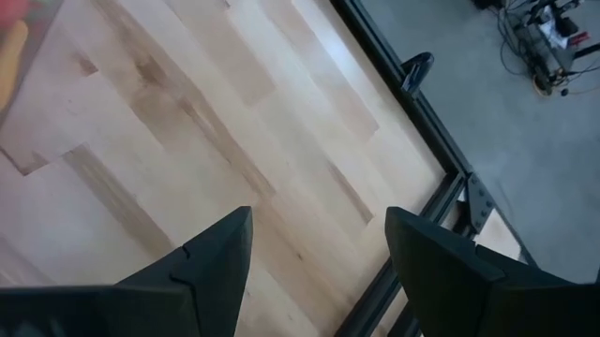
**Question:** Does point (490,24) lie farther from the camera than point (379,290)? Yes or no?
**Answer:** yes

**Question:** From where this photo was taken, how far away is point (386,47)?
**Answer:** roughly 39.0 centimetres

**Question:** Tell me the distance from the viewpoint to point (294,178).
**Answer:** roughly 31.5 centimetres

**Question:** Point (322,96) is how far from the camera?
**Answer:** roughly 34.9 centimetres

